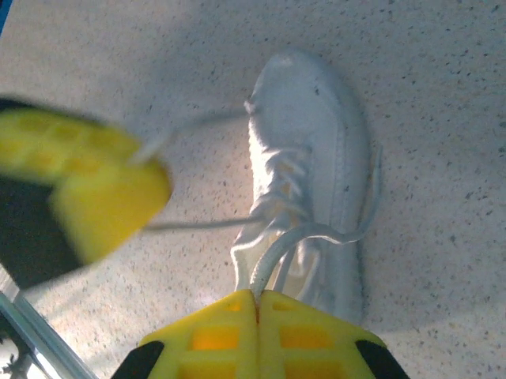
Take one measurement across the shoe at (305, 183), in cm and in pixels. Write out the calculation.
True size ≈ 8.6 cm
Endpoints: (254, 180), (366, 188)
Apparent size = √((366 − 254)² + (188 − 180)²) = 112 px
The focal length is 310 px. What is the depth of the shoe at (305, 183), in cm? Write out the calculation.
Depth = focal length × true size ÷ apparent size = 310 × 8.6 ÷ 112 = 23.8 cm
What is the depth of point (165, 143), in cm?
33.5
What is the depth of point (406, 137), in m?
0.233
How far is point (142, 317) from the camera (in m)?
0.321
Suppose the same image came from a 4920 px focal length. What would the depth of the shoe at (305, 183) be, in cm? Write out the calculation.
Depth = focal length × true size ÷ apparent size = 4920 × 8.6 ÷ 112 = 377.8 cm
